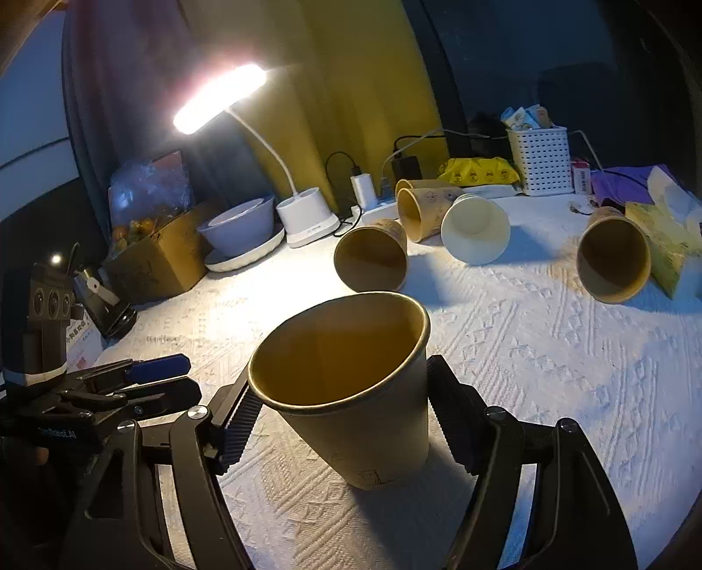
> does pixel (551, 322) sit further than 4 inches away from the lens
yes
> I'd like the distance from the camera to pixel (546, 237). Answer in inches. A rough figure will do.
10
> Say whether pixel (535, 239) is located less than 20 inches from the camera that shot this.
yes
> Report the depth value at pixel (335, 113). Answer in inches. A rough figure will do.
17
